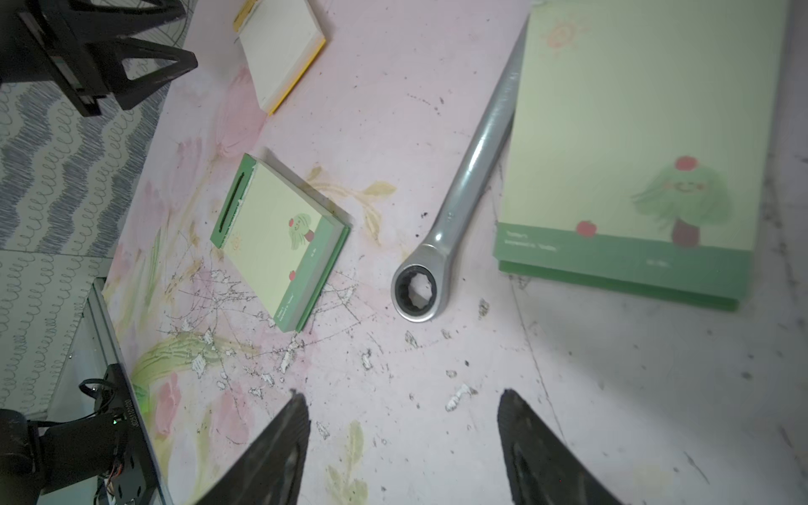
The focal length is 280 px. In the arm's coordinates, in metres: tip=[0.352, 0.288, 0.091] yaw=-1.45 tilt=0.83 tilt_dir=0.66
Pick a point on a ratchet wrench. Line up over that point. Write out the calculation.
Ratchet wrench: pixel (430, 260)
Where the gripper would land: (467, 371)
Offset right in the image: about -0.015 m
Offset up in the image: about 0.058 m
Image right, in the arm's axes = (cos(yaw), sin(yaw)) = (cos(-1.45), sin(-1.45)) = (0.121, -0.993)
Image up, in the arm's axes = (-sin(yaw), cos(yaw)) = (0.993, 0.121)
Move = offset right * image right + offset up * image up = -0.015 * (0.121, -0.993) + 0.058 * (0.993, 0.121) = (0.056, 0.022) m
New position = tip + move = (0.352, 0.288) + (0.056, 0.022) = (0.408, 0.310) m
Distance to move = sqrt(0.056^2 + 0.022^2) = 0.060 m
Lined up to begin with (within 0.02 m)? 0.060 >= 0.02, so no
